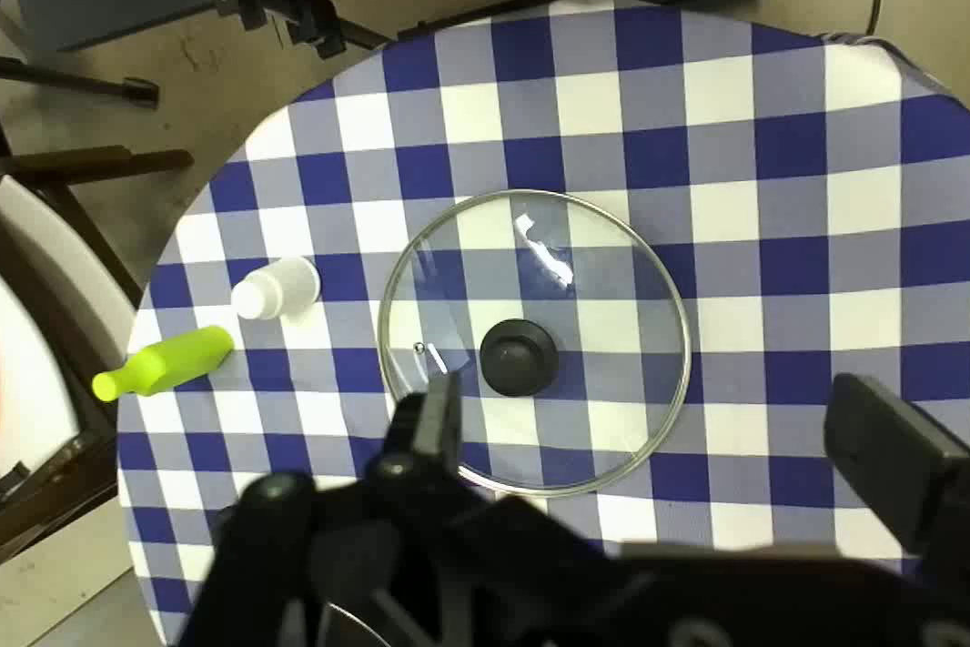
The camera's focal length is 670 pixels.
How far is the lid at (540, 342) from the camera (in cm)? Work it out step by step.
Real size ≈ 24.7 cm
Edge pixels: (433, 220), (643, 460)
Size in pixels = √((643 − 433)² + (460 − 220)²) = 319 px
Distance = focal length × real size ÷ size in pixels = 670 × 24.7 ÷ 319 = 51.9 cm
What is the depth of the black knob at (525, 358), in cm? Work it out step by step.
Real size ≈ 5.6 cm
Edge pixels: (479, 358), (558, 358)
Size in pixels = 558 − 479 = 79 px
Distance = focal length × real size ÷ size in pixels = 670 × 5.6 ÷ 79 = 47.5 cm
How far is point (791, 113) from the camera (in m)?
0.43
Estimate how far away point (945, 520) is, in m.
0.09
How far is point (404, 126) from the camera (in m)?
0.51
